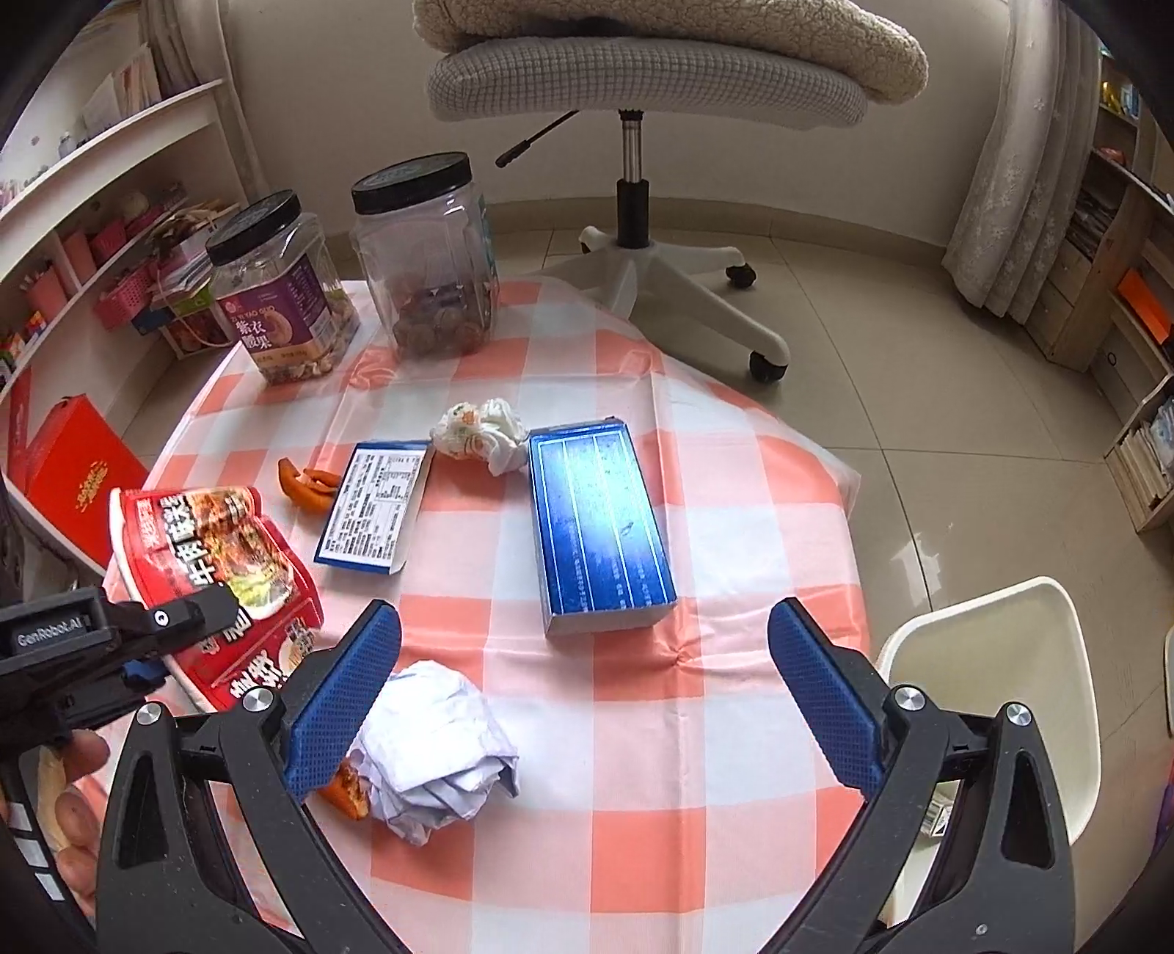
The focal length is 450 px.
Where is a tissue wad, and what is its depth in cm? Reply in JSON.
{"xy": [480, 437], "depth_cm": 26.4}
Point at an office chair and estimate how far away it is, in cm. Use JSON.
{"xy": [645, 95], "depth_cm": 28.1}
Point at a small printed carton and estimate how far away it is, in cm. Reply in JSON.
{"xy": [375, 505], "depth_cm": 25.6}
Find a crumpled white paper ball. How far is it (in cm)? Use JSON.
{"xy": [439, 749], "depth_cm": 13.4}
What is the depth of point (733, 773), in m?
0.18
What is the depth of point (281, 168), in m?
0.83
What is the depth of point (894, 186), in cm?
84.2
